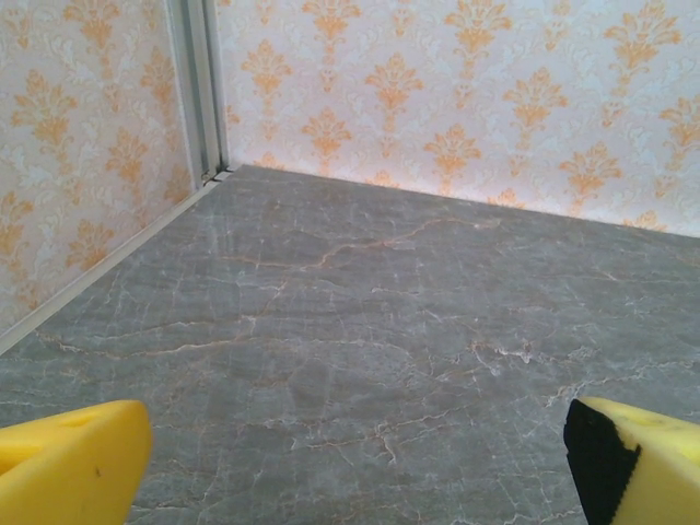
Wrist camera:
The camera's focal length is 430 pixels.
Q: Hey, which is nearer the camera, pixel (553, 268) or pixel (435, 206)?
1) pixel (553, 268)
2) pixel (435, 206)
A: 1
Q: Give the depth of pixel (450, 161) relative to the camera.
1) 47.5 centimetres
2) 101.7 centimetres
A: 1
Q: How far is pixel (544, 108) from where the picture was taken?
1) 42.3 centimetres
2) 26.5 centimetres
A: 1
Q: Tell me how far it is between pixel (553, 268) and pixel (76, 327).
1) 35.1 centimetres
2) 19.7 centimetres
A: 1
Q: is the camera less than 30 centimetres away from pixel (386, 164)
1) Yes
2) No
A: 2
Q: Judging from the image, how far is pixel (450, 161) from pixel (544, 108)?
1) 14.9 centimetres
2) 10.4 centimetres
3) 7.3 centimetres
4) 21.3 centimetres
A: 2
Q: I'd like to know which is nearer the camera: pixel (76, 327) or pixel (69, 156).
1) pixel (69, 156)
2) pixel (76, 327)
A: 2
